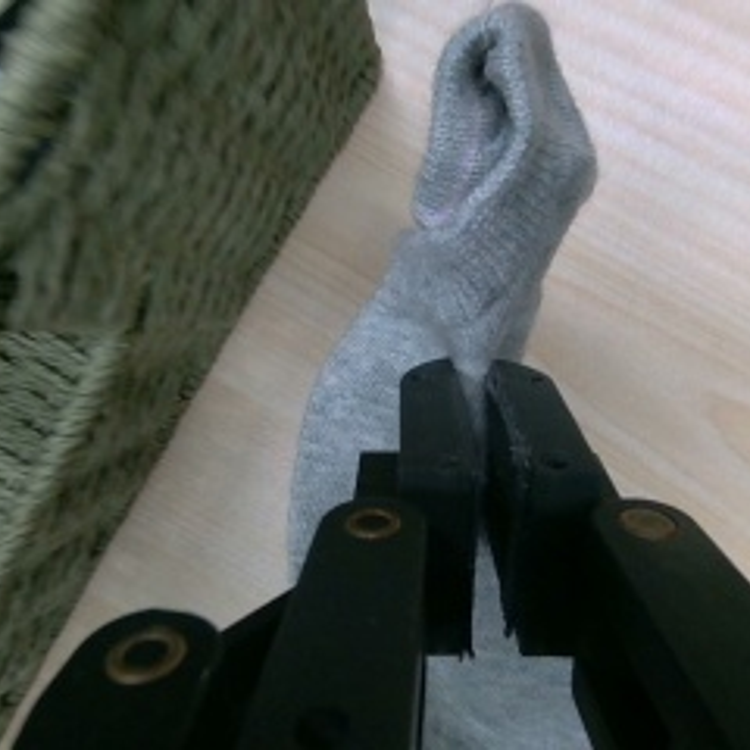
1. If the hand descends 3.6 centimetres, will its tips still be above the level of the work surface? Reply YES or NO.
YES
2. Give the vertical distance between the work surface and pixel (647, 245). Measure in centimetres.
0.0
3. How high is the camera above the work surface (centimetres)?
19.7
